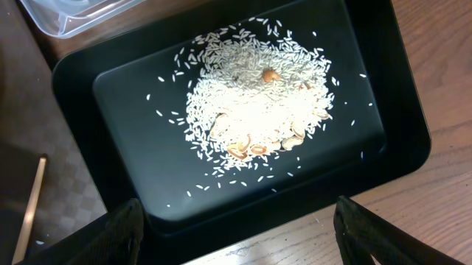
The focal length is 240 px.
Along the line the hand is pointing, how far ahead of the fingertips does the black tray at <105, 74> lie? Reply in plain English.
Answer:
Along the tool axis, the black tray at <105, 74> sits beyond the tool tip by 14 centimeters.
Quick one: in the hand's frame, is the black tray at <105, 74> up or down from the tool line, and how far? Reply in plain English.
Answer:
For the arm to point straight at the black tray at <105, 74>, its up/down shift in the end effector's frame is 3 centimeters up.
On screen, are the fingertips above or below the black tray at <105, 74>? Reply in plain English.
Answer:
In the image, the fingertips are below the black tray at <105, 74>.
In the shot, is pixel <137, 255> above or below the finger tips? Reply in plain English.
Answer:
Pixel <137, 255> appears below the finger tips in the shot.
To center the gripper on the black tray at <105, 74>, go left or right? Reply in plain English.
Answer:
Relative to the end effector, the black tray at <105, 74> falls on the left.
